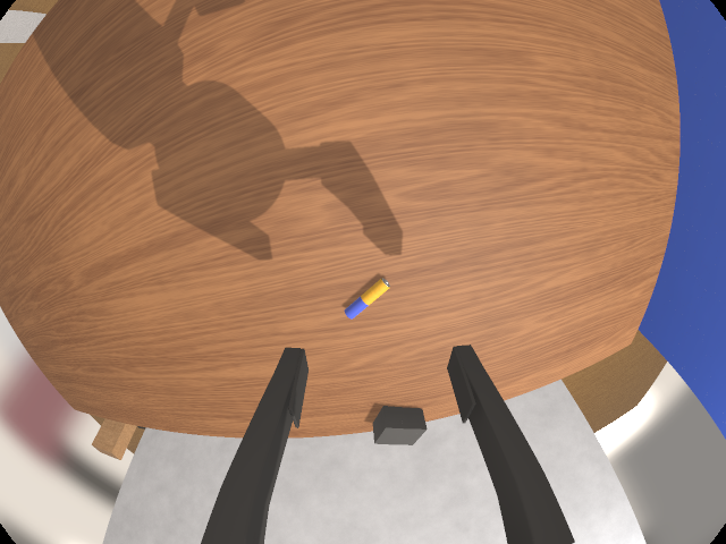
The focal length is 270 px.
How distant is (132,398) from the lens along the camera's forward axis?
0.319m

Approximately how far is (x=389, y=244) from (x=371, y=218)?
26 millimetres

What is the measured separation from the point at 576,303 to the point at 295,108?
34.6 cm

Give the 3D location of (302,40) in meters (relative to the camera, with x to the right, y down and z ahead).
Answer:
(-0.041, -0.157, 0.136)

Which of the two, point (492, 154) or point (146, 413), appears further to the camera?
point (146, 413)

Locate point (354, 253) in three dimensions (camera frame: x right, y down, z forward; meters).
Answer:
(-0.007, -0.015, 0.214)

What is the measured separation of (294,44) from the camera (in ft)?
0.449

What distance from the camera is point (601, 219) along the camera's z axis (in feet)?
0.672

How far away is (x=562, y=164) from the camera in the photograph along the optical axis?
181 millimetres

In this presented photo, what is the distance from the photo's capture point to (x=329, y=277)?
0.730 feet

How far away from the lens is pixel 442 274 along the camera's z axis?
0.226 meters

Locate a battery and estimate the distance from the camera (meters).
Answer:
[366, 298], 0.222 meters

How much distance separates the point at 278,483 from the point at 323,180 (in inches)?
26.85

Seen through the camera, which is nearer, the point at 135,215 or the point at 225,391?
the point at 135,215

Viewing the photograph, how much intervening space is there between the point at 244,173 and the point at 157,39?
150mm

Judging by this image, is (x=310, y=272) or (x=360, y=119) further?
(x=310, y=272)

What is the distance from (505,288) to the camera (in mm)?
237

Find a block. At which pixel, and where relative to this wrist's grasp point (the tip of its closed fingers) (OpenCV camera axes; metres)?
(398, 425), offset (0.033, 0.131, 0.137)

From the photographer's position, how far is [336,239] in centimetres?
20.8
